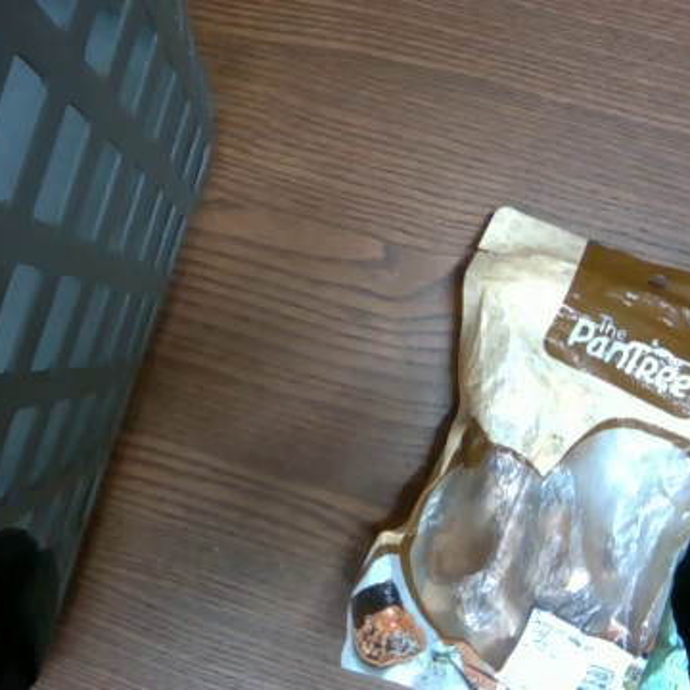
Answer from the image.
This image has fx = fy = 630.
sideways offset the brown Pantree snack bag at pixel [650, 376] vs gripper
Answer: 0.130 m to the right
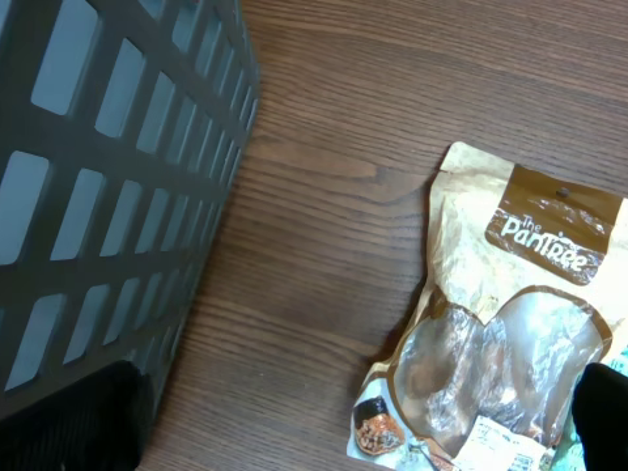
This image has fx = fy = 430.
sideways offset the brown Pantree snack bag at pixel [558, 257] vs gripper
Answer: 0.130 m to the right
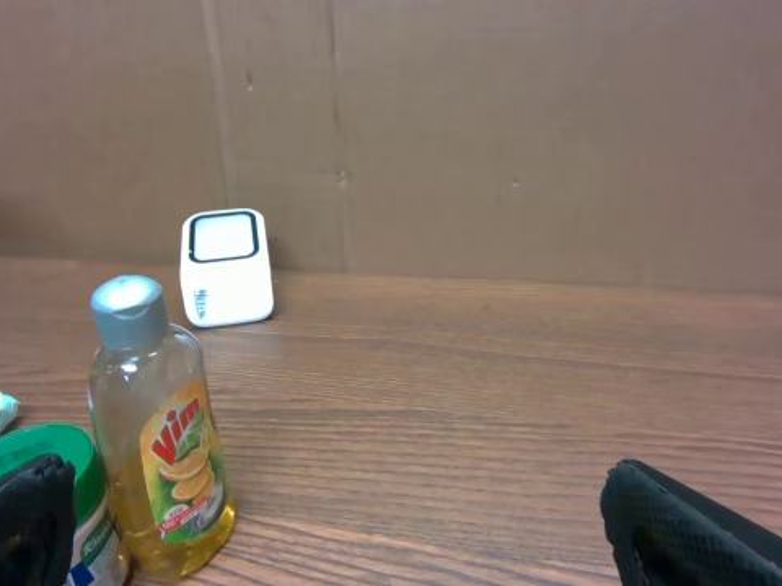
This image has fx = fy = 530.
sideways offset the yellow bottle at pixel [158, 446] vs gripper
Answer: 0.093 m to the left
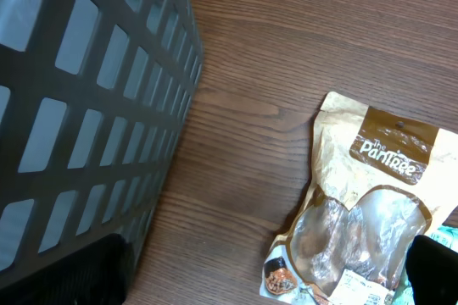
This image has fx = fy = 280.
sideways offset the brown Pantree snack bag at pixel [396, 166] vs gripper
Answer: 0.130 m to the right
